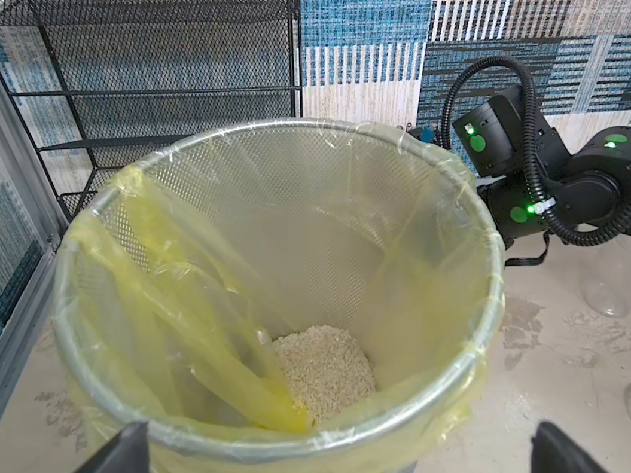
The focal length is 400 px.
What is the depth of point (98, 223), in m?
0.231
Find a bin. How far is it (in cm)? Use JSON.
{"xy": [283, 226], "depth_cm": 38.9}
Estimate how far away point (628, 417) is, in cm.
42.9
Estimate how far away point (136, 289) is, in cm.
24.5
